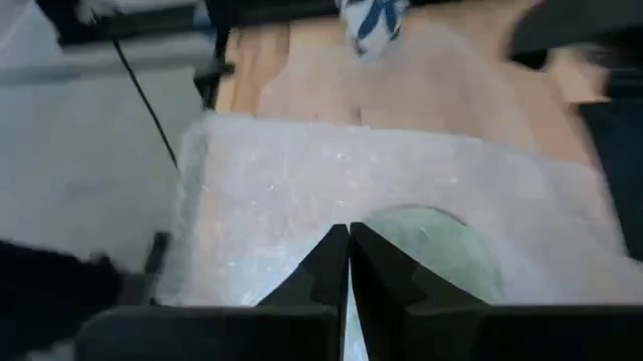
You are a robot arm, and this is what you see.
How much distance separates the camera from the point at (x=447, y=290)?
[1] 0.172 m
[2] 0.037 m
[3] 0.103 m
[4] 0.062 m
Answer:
[4]
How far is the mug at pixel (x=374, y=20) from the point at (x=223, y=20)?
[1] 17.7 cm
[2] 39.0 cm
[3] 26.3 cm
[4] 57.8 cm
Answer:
[3]
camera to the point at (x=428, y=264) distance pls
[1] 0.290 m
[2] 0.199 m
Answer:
[2]
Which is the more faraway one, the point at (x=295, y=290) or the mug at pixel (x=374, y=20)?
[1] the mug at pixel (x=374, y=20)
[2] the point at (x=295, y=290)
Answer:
[1]
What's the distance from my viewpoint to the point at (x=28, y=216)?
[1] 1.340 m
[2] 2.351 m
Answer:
[1]
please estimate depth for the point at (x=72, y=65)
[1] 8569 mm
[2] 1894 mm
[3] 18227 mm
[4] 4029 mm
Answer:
[2]
